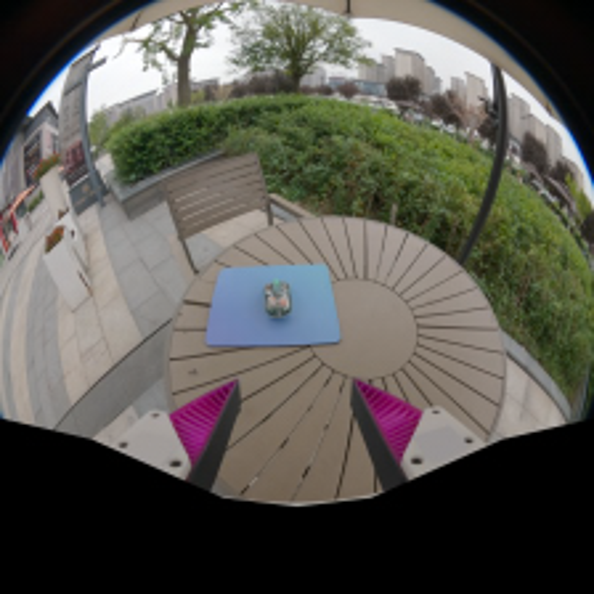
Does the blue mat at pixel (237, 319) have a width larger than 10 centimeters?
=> yes
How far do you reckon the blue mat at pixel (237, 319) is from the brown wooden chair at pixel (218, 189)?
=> 75.1 centimeters
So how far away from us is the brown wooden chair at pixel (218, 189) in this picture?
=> 93.4 centimeters
